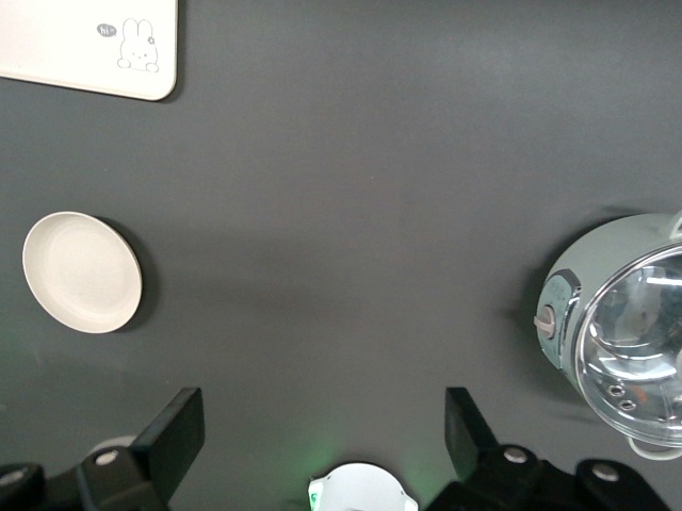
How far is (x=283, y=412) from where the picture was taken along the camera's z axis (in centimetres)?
69.1

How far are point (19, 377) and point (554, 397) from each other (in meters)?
0.922

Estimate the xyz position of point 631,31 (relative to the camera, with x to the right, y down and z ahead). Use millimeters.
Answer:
(329, -259, 469)

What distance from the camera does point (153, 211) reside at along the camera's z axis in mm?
617

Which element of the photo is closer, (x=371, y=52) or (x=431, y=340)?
(x=371, y=52)

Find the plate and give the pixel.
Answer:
[82,272]

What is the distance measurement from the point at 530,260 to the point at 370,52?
345 millimetres

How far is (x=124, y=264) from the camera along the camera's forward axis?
64.4cm

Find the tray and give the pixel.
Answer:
[91,43]

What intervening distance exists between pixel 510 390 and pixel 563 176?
322mm

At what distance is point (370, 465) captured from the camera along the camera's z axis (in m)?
0.681

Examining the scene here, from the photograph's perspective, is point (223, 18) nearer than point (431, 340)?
Yes

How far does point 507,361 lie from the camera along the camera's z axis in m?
0.609

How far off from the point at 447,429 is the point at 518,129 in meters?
0.466

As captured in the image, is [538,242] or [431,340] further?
[431,340]

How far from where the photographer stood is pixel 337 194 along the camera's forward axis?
1.874ft

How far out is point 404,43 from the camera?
0.504m

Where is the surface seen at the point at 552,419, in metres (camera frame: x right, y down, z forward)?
(0.319, 0.250, 0.626)

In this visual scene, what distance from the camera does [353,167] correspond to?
21.94 inches
